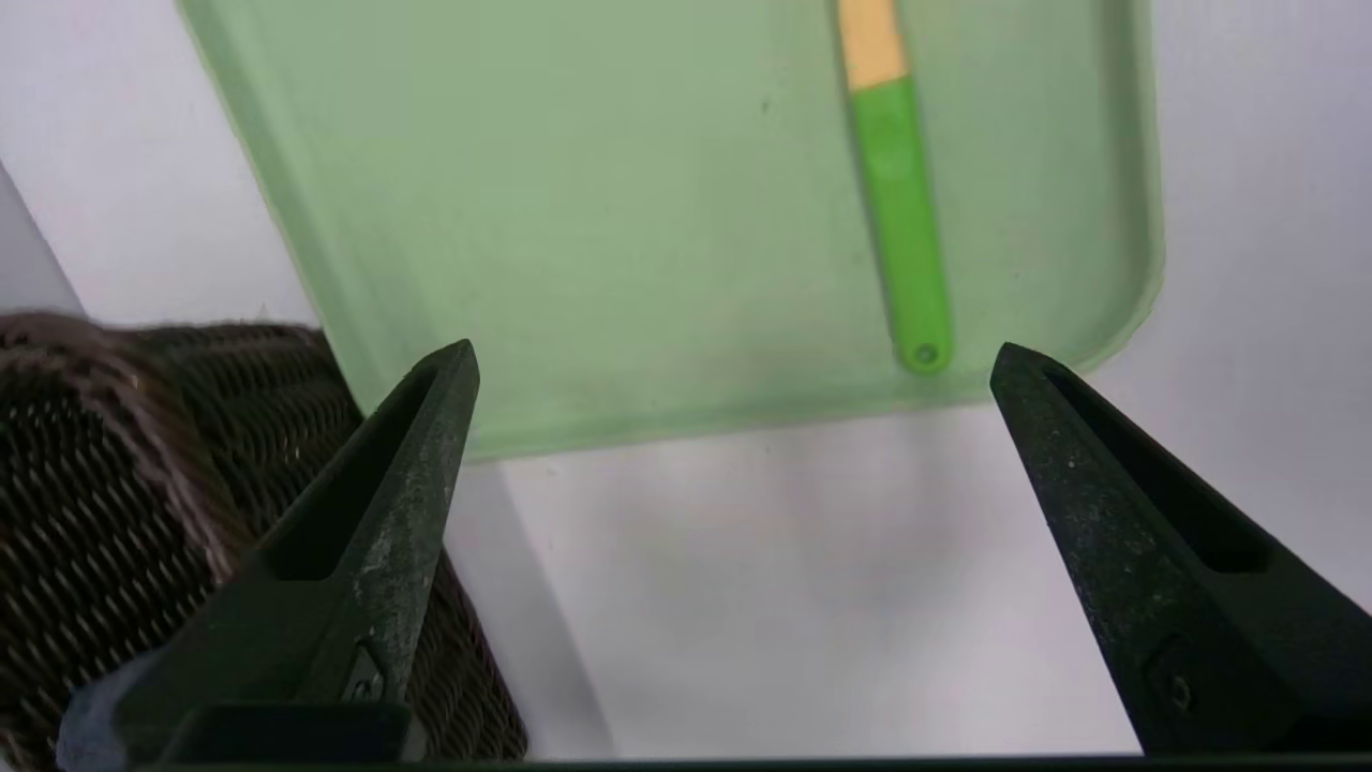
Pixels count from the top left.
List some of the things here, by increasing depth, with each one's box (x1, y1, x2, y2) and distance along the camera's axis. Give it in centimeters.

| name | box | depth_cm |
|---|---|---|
| green handled brush | [838, 0, 952, 374] | 16.5 |
| dark brown wicker basket | [0, 314, 527, 772] | 18.0 |
| light green tray | [182, 0, 1162, 458] | 21.4 |

